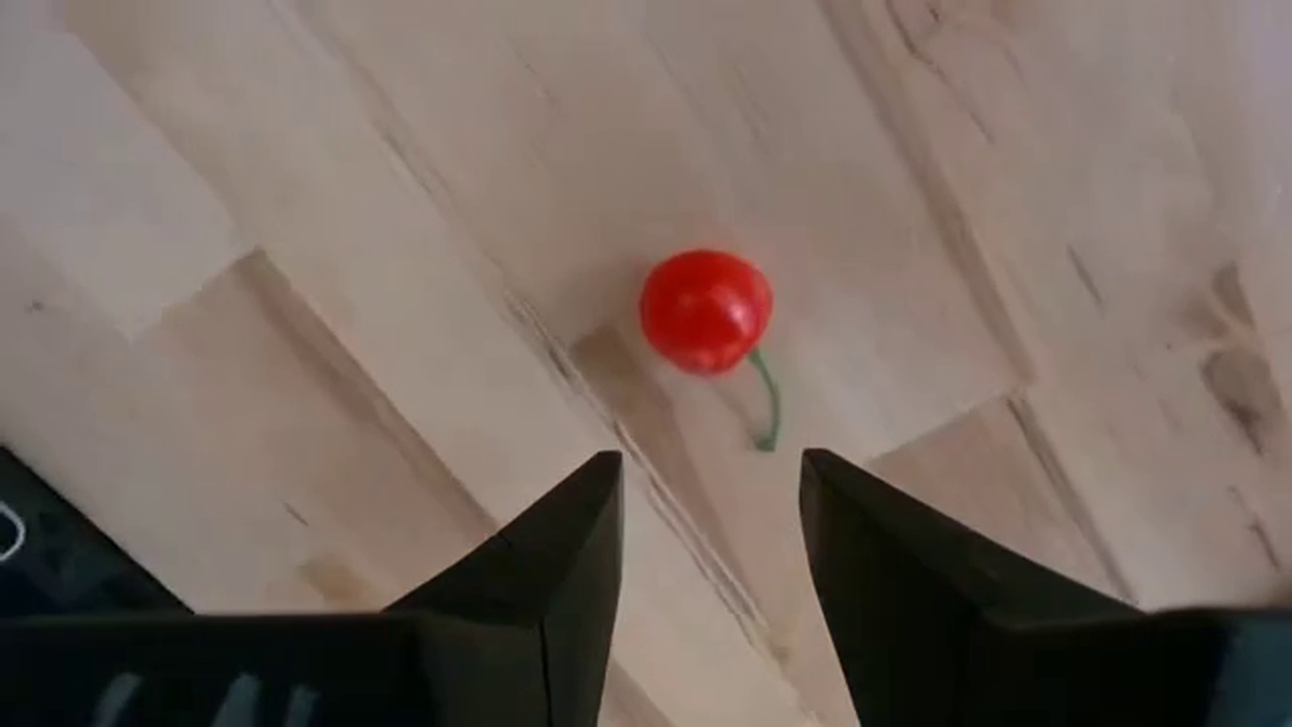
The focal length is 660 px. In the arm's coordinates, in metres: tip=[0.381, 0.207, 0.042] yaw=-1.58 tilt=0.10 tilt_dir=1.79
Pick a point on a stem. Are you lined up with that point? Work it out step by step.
Stem: at (764, 441)
Going straight down, the gripper lands at: (725, 373)
Error right in the image ~ 0.010 m
Error up in the image ~ -0.017 m
Image right, in the arm's axes = (cos(yaw), sin(yaw)) = (cos(-1.58), sin(-1.58)) = (-0.009, -1.000)
Image up, in the arm's axes = (-sin(yaw), cos(yaw)) = (1.000, -0.009)
Move = error right * image right + error up * image up = 0.010 * (-0.009, -1.000) + (-0.017) * (1.000, -0.009) = (-0.017, -0.010) m
Target = tip + move = (0.381, 0.207) + (-0.017, -0.010) = (0.364, 0.197) m
Length of the move = sqrt((-0.017)**2 + (-0.010)**2) = 0.01972 m
Lined up (within 0.02 m)? 0.01972 < 0.02, so yes
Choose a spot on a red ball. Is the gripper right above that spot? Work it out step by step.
Red ball: at (707, 293)
Going straight down, the gripper lands at: (725, 373)
Error right in the image ~ -0.004 m
Error up in the image ~ 0.024 m
Image right, in the arm's axes = (cos(yaw), sin(yaw)) = (cos(-1.58), sin(-1.58)) = (-0.009, -1.000)
Image up, in the arm's axes = (-sin(yaw), cos(yaw)) = (1.000, -0.009)
Move = error right * image right + error up * image up = -0.004 * (-0.009, -1.000) + 0.024 * (1.000, -0.009) = (0.024, 0.004) m
Target = tip + move = (0.381, 0.207) + (0.024, 0.004) = (0.405, 0.211) m
Length of the move = sqrt(0.024**2 + 0.004**2) = 0.024 m
Lined up (within 0.02 m)? 0.024 >= 0.02, so no
